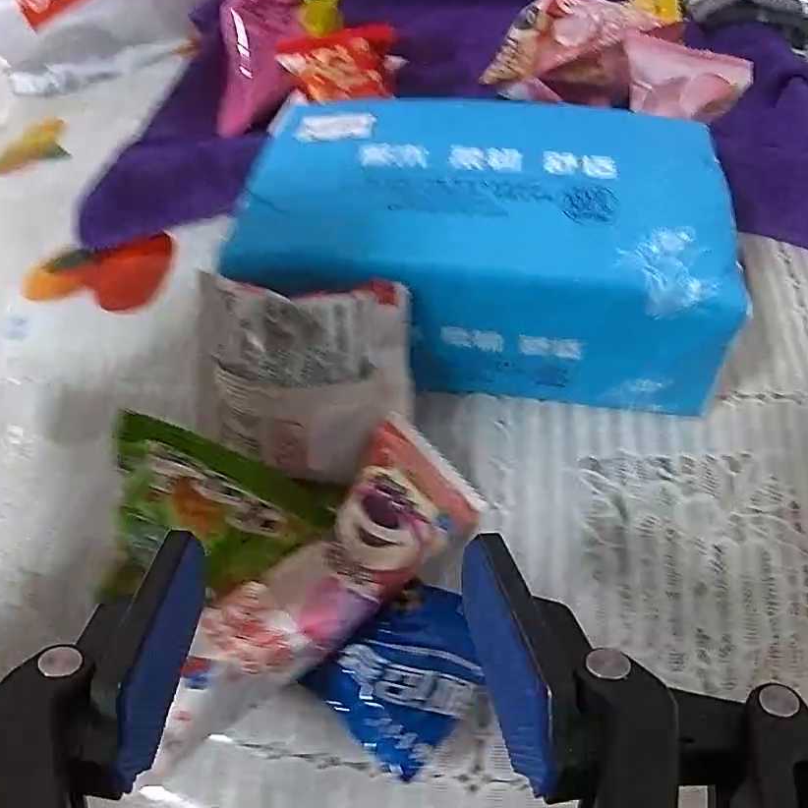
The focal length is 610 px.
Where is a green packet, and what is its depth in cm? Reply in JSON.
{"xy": [204, 500], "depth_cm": 16.2}
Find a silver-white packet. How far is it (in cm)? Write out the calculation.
Position in the image: (293, 373)
Endpoints: (207, 372), (412, 390)
Size in the image = sqrt((412 - 207)^2 + (390 - 372)^2) = 206 px
Actual size ≈ 6.2 cm
Depth = focal length * actual size / size in the image = 610 * 6.2 / 206 = 18.4 cm
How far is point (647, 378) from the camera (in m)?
0.163
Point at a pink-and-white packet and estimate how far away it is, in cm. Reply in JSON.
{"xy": [322, 589], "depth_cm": 13.7}
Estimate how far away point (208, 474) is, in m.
0.169
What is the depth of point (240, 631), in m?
0.133
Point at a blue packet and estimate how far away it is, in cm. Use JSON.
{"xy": [399, 697], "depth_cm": 13.2}
